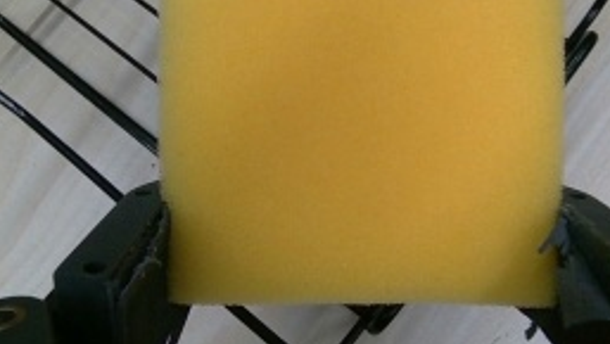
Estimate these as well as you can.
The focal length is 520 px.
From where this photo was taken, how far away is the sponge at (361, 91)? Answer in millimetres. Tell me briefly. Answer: Approximately 77 millimeters.
